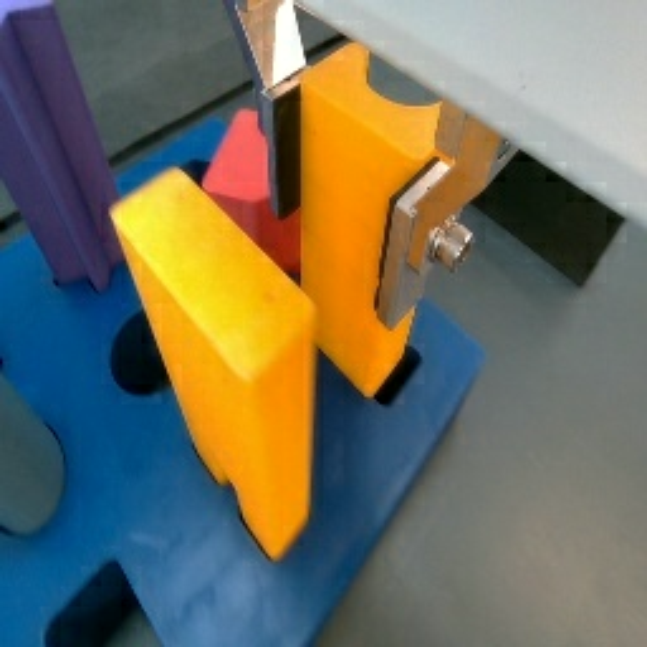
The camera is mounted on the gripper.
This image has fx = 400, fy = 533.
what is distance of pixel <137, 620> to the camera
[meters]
Approximately 0.187 meters.
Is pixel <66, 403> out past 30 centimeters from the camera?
No.
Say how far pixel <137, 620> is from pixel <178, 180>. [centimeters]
Approximately 16.6 centimeters.
